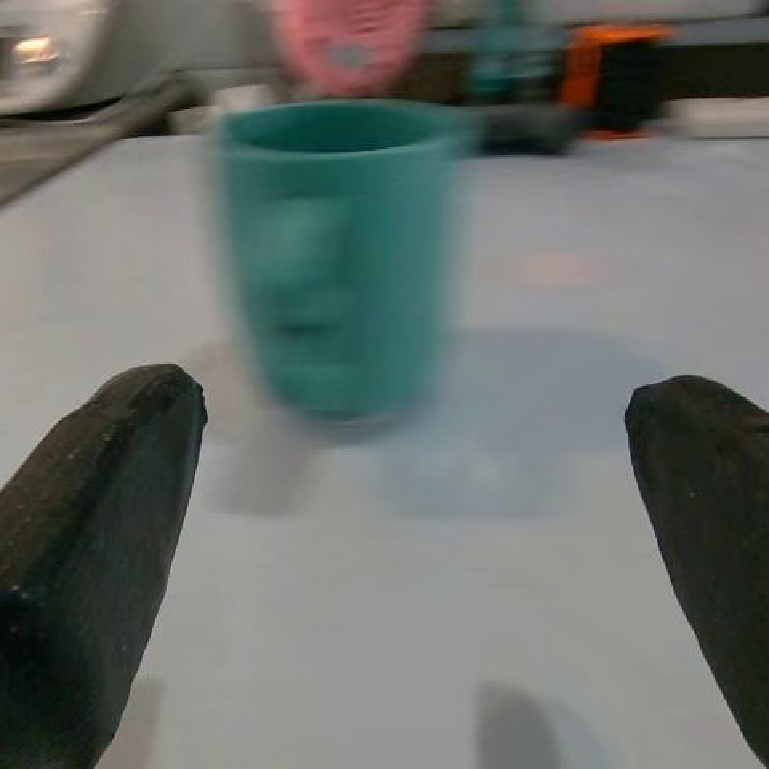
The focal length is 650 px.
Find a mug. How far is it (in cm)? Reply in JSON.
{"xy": [337, 253], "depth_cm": 17.4}
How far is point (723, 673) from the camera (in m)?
0.08
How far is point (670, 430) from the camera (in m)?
0.09
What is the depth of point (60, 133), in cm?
70.2
